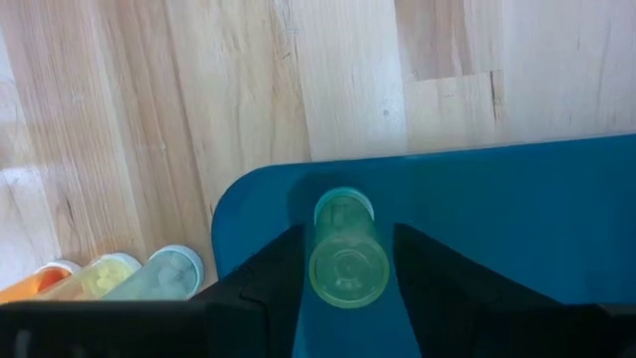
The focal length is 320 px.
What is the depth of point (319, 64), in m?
0.140
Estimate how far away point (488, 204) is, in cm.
14.5
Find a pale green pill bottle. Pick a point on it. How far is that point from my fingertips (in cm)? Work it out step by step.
Where the fingertips would meet: pixel (351, 236), depth ≈ 10.9 cm
Pale green pill bottle: pixel (348, 260), depth ≈ 8.8 cm
Forward = object depth - fingertip depth = 8.8 - 10.9 = -2.1 cm
Right of the fingertips ≈ -0.3 cm
Down from the fingertips ≈ 0.3 cm
Straight-line distance = √(forward² + right² + down²) = √((-2.1)² + (-0.3)² + 0.3²) = 2.1 cm
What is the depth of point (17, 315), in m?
0.035
